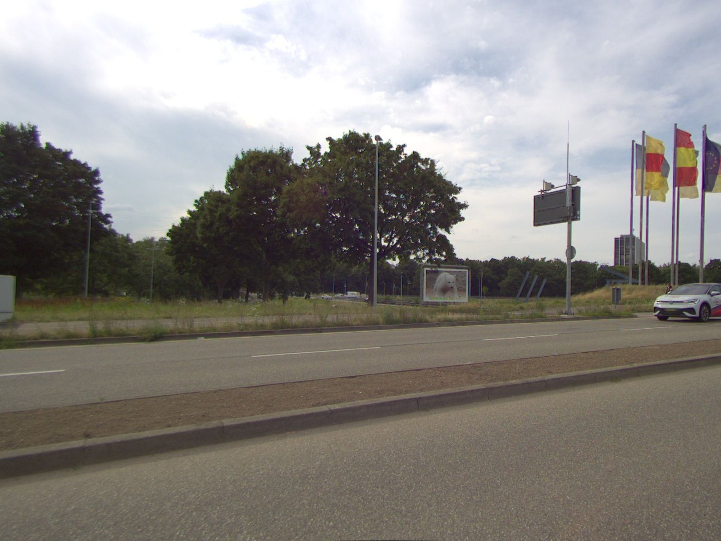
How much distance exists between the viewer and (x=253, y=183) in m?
36.8

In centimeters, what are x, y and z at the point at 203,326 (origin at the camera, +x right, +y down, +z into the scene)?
(-440, 151, 1280)

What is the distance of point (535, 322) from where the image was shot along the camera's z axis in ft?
50.4

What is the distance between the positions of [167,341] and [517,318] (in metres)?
12.5

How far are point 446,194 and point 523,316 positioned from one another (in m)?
16.8

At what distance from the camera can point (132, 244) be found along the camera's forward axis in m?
76.8

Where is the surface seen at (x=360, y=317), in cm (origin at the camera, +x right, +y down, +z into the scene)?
(2, 152, 1509)

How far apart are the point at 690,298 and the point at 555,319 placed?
20.4 feet

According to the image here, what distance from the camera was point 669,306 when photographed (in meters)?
18.8

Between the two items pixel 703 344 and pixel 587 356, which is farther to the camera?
pixel 703 344

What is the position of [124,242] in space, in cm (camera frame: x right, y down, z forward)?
(-3819, -439, 7485)

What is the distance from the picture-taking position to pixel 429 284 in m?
69.0

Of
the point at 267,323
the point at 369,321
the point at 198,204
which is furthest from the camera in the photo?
the point at 198,204

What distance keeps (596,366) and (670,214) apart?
184 feet

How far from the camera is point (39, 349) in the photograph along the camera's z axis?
9628 millimetres

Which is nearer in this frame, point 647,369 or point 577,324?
point 647,369

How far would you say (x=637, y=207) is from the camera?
175ft

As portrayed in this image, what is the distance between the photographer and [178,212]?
45231 millimetres

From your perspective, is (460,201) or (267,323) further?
(460,201)

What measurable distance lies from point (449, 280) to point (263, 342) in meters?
61.6

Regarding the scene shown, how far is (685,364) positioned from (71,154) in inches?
1923

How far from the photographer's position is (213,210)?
3935 cm

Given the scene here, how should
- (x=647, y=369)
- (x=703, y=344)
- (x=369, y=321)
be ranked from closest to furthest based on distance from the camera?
(x=647, y=369), (x=703, y=344), (x=369, y=321)
